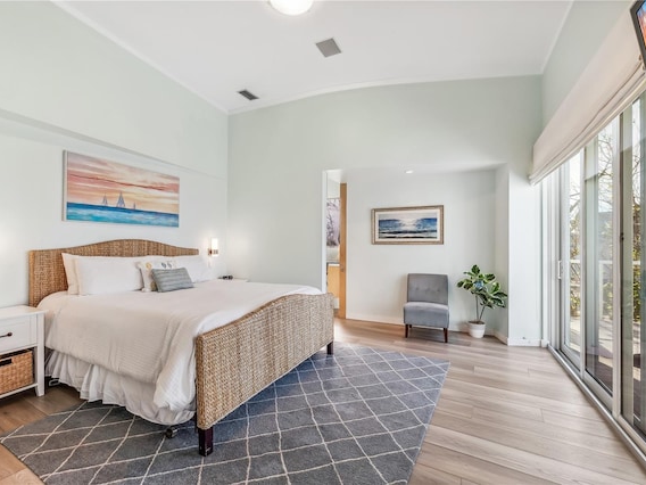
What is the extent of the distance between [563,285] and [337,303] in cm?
339

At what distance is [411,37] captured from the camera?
10.3 feet

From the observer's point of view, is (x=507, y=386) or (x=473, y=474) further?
(x=507, y=386)

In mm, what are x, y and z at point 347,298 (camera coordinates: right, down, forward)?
(386, 920, 5092)

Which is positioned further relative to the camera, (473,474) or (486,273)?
(486,273)

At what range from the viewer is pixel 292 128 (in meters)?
4.49

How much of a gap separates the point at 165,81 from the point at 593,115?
4.21 meters

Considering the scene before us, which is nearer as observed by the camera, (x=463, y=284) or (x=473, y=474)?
(x=473, y=474)

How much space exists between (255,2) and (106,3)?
4.31ft

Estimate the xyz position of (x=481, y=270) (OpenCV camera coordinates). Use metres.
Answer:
(2.16, 0.38, 4.36)

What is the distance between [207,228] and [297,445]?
3503 mm

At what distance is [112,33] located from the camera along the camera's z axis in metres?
2.99

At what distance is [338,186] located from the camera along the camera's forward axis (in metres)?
6.07

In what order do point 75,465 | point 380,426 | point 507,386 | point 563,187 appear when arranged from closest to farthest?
point 75,465
point 380,426
point 507,386
point 563,187

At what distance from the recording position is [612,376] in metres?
2.33

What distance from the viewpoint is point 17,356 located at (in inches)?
86.9

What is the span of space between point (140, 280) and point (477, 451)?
125 inches

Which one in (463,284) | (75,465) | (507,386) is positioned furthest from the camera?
(463,284)

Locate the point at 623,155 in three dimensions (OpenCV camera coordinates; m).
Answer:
(1.97, -0.57, 2.14)

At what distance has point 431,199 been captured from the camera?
4.62m

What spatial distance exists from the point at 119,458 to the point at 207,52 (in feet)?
12.1

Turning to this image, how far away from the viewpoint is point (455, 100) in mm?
3913

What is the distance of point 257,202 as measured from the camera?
4.74 meters
